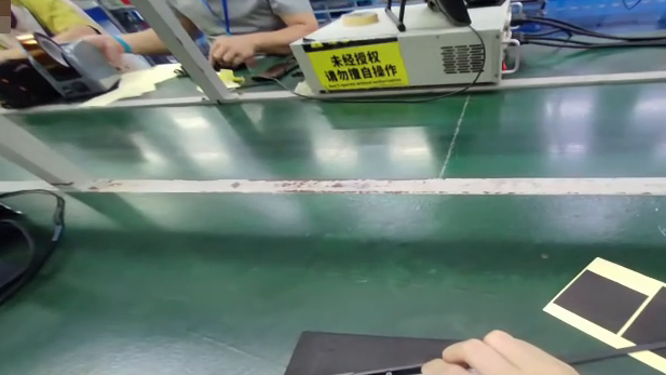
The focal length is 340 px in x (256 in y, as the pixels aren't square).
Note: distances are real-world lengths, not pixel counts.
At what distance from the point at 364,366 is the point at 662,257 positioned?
31.5 cm

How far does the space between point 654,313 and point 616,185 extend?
0.754 ft

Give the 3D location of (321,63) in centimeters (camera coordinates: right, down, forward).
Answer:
(-0.6, -33.7, 88.1)

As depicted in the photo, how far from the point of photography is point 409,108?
0.846 meters

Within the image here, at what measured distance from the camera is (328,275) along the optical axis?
360 millimetres

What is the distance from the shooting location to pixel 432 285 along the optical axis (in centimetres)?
30.3

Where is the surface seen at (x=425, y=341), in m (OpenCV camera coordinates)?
(0.072, 0.172, 0.252)

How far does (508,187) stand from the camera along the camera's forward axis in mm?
409

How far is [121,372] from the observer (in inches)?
13.50

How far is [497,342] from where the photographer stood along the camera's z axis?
16.2cm

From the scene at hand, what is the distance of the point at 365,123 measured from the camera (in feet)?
3.069

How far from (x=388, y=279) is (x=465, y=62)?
65.0cm

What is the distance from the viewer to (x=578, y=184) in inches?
14.63

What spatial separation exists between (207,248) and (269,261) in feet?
0.356

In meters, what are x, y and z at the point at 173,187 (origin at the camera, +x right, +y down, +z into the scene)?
(-0.245, 0.012, 0.674)

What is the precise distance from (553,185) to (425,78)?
0.507 metres

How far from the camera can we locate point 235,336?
1.088 ft

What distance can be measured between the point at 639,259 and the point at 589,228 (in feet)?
0.219
